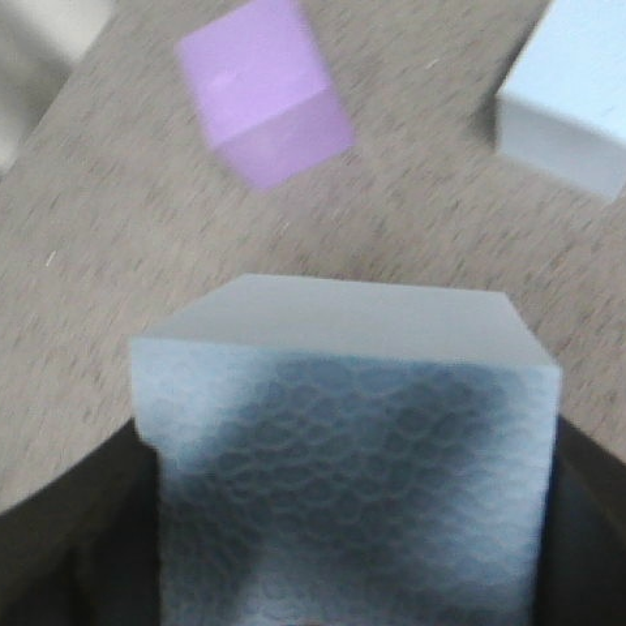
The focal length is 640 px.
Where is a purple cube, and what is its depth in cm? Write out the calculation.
Position in the image: (275, 120)
Opposite edges: (201, 119), (326, 66)
Size in pixels = √((326 − 201)² + (119 − 66)²) = 136 px
Physical size ≈ 6.3 cm
Distance = focal length × physical size ÷ size in pixels = 640 × 6.3 ÷ 136 = 29.6 cm
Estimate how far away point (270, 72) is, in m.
0.29
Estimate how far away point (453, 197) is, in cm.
32.3
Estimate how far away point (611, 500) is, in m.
0.08
